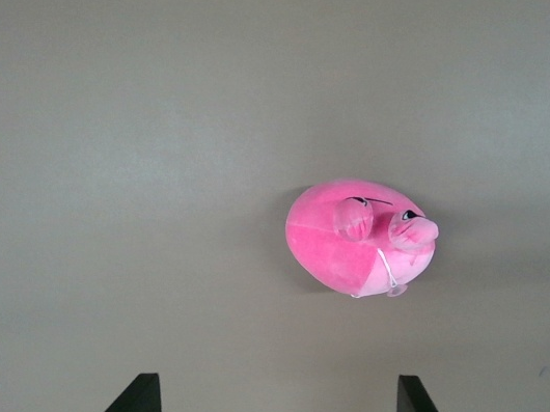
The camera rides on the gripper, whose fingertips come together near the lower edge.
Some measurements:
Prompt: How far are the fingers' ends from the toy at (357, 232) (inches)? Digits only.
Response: 10.3

